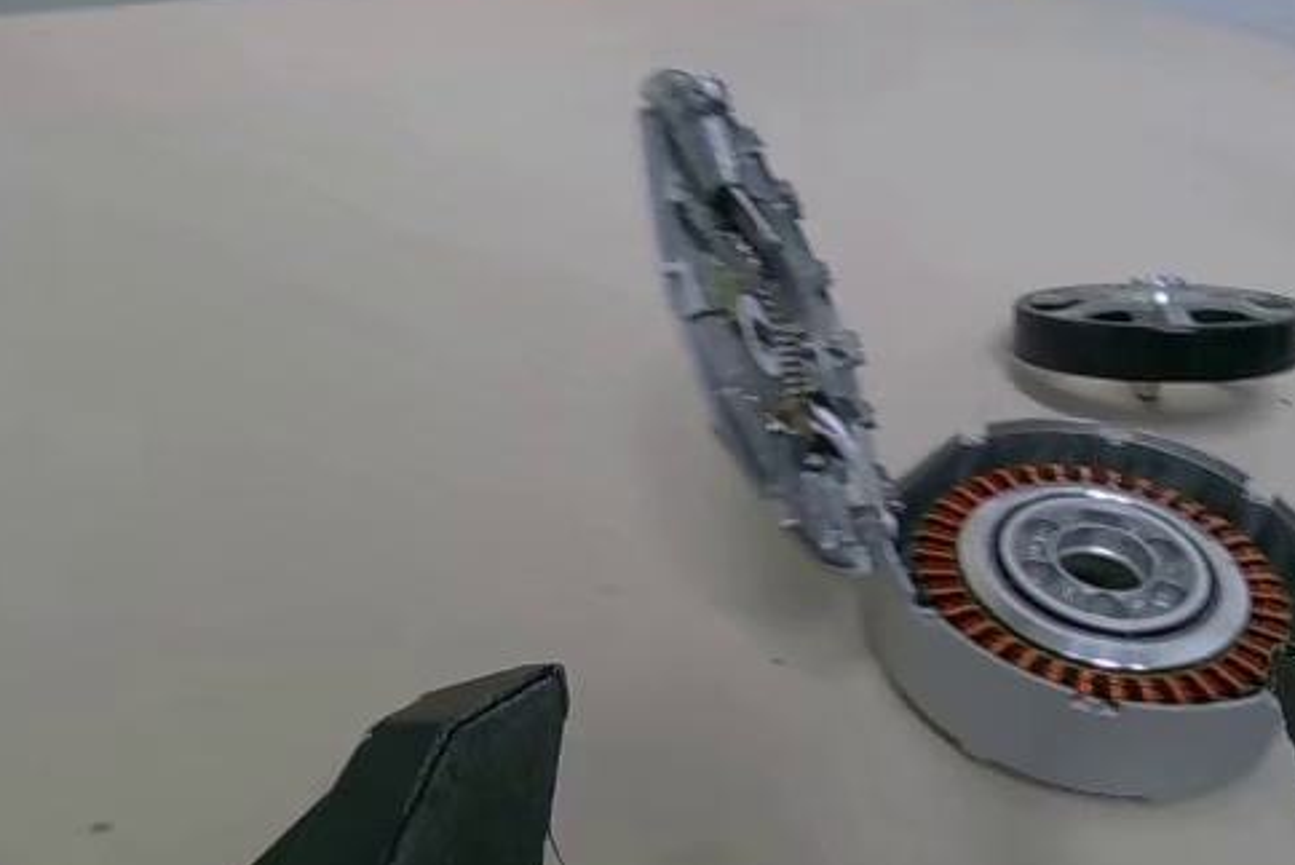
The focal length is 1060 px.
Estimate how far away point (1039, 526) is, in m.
0.194
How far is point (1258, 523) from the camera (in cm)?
20.0
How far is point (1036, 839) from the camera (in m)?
0.171
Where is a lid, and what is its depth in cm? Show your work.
Position in the image: (742, 274)
Endpoints: (673, 70), (853, 569)
Apparent size = sqrt((853 - 673)^2 + (569 - 70)^2) = 530 px
Physical size ≈ 7.6 cm
Distance = focal length * physical size / apparent size = 1060 * 7.6 / 530 = 15.2 cm
